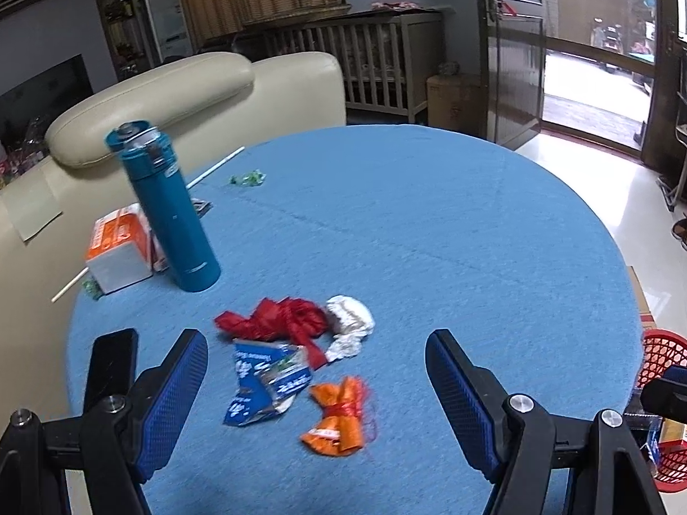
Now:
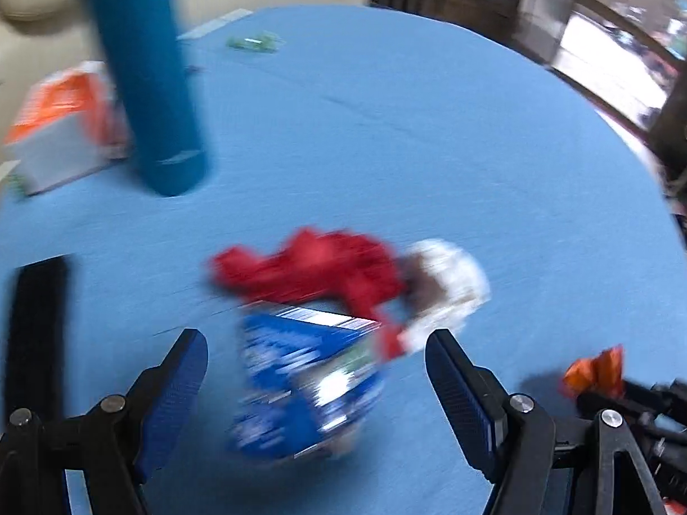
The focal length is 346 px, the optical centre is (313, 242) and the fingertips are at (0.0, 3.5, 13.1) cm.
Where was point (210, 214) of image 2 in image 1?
[217, 301]
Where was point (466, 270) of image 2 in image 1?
[352, 308]
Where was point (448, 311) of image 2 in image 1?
[348, 337]
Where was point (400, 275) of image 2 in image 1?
[322, 319]
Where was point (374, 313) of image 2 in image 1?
[305, 341]
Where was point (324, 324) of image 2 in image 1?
[273, 347]
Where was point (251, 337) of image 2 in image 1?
[234, 359]
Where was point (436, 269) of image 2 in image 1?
[335, 311]
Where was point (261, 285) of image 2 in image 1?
[241, 332]
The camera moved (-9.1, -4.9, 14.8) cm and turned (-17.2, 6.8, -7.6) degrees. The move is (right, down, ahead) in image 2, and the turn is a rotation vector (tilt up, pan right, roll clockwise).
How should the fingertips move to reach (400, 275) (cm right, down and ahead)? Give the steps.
Match in image 1: (322, 319)
Lens distortion: small
Without the rotation = (322, 319) rotated by (17.2, -6.8, 7.6) degrees = (278, 212)
Shift in x = 278 - 400 = -122 px
Pixels from centre = 278 - 313 = -35 px
Depth = (focal length * move right - pixels from centre * move ahead) / shift = (346 * (-9.1) - (-35) * 14.8) / (-122) = (-3148.6 - (-518)) / (-122) = -2630.6 / (-122) = 21.6 cm
Right of the camera: about 5.6 cm
Down from the camera: about 2.1 cm
Offset = (right, down, depth) - fingertips = (5.6, 2.1, 21.6) - (0.0, 3.5, 13.1) = (5.6, -1.4, 8.5) cm
Would closing now pinch that exact spot? no
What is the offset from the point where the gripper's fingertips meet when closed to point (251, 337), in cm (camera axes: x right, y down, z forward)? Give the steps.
Match in image 1: (234, 359)
Lens distortion: small
Without the rotation = (234, 359) rotated by (17.2, -6.8, 7.6) degrees = (186, 239)
Shift in y = 239 - 337 = -98 px
Pixels from centre = 239 - 242 = -3 px
Depth = (focal length * move down - pixels from centre * move ahead) / shift = (346 * (-4.9) - (-3) * 14.8) / (-98) = (-1695.4 - (-44.4)) / (-98) = -1651 / (-98) = 16.8 cm
Right of the camera: about -3.2 cm
Down from the camera: about 4.8 cm
Offset = (right, down, depth) - fingertips = (-3.2, 4.8, 16.8) - (0.0, 3.5, 13.1) = (-3.2, 1.3, 3.7) cm
Would closing now pinch that exact spot? no
